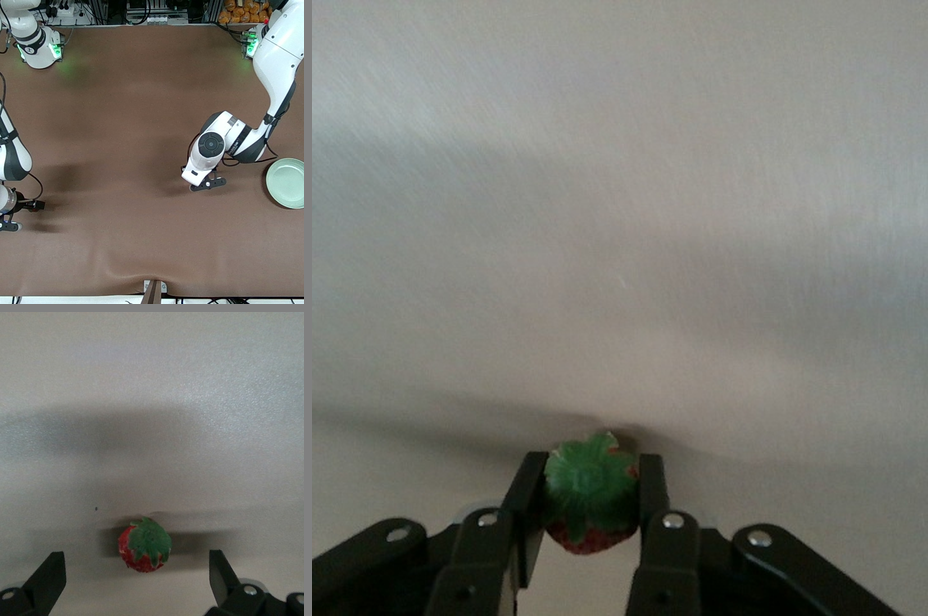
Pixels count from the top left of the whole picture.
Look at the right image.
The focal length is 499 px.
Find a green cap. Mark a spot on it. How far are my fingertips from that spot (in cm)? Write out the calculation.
Where the fingertips would meet: pixel (592, 501), depth ~ 16.4 cm
Green cap: pixel (589, 492), depth ~ 13.6 cm
Ahead = object depth - fingertip depth = 13.6 - 16.4 = -2.8 cm
Right of the fingertips ~ 0.1 cm
Down from the fingertips ~ -1.3 cm
Total distance = sqrt(ahead**2 + right**2 + down**2) = sqrt((-2.8)**2 + 0.1**2 + (-1.3)**2) = 3.1 cm
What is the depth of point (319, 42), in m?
0.14
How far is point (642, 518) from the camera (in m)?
0.13
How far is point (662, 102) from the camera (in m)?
0.14
